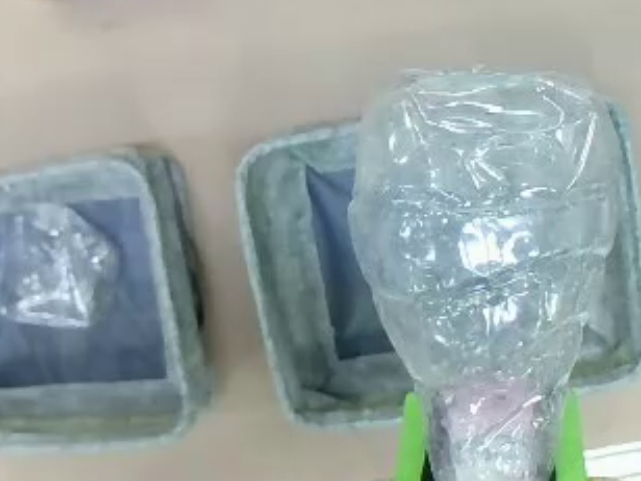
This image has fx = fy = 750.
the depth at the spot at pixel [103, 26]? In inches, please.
About 24 in from the camera.
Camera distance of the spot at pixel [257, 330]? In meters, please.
About 0.64 m.
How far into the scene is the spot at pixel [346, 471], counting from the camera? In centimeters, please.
Roughly 65 cm.
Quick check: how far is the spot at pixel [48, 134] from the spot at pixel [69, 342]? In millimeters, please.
It's about 184 mm.
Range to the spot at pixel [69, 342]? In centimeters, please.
Around 66 cm.
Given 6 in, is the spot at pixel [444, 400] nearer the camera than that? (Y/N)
Y
